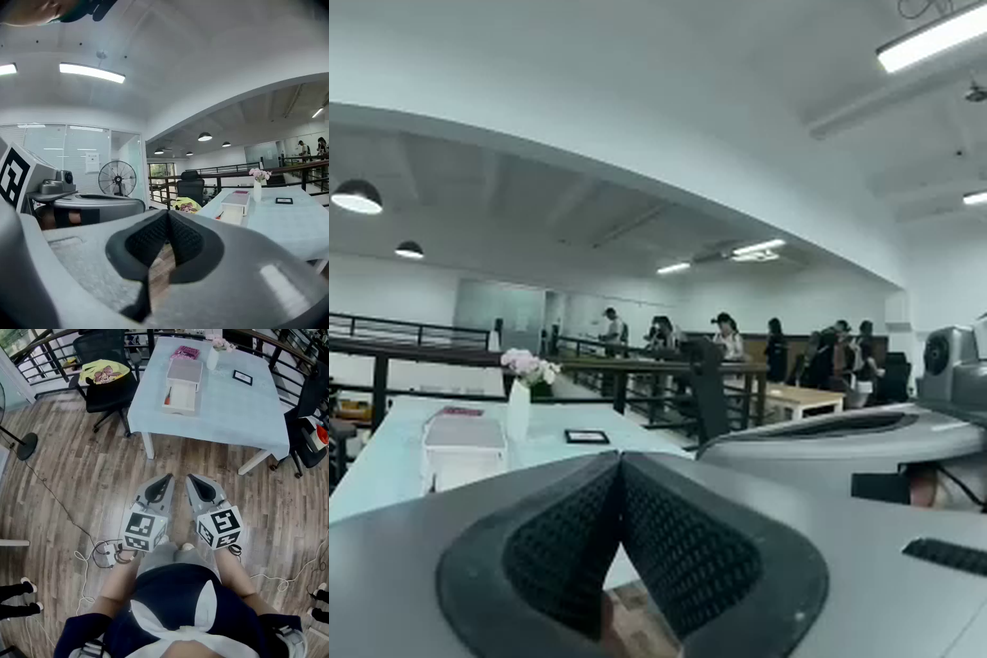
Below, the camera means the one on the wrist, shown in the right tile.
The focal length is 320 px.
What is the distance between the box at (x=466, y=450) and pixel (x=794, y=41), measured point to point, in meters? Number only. 3.7
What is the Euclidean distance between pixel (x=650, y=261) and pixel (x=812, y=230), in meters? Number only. 3.8
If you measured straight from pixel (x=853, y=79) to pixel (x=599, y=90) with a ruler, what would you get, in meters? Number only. 2.7
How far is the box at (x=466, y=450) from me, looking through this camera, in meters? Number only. 0.7
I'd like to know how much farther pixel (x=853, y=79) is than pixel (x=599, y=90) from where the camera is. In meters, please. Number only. 0.7
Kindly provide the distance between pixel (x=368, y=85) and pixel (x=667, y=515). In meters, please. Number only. 2.2
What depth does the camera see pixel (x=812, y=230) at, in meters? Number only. 3.0
